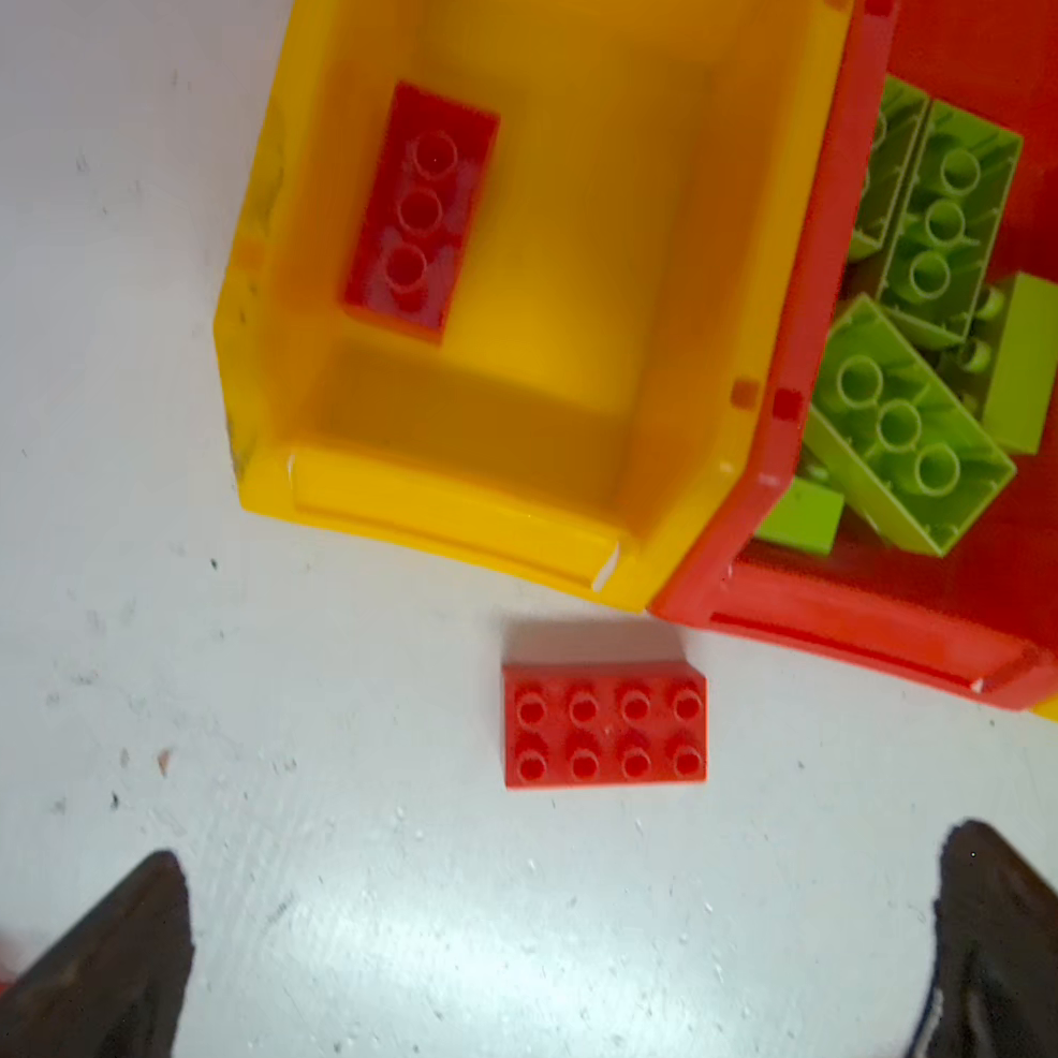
(1) In the wrist camera image, does the red lego near (607, 723) need to be moved right or left to be at the lime green lego near (915, 464)?
1: right 2: left
Solution: 1
(2) Say whether the lime green lego near (915, 464) appears up or down from the red lego near (607, 723) in the image.
1: up 2: down
Solution: 1
